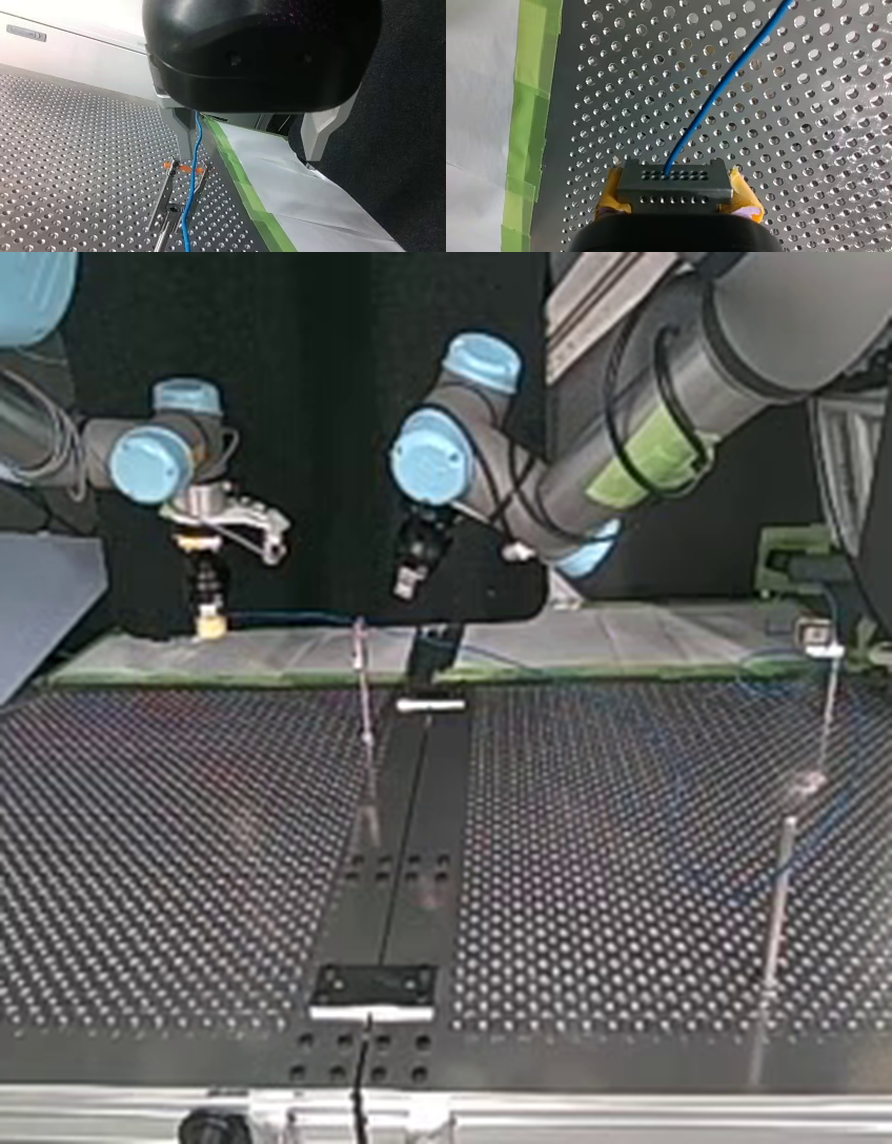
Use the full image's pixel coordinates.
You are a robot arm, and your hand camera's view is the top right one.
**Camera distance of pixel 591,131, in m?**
0.328

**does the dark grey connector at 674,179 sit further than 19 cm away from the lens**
no

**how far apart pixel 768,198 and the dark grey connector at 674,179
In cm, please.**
22.9

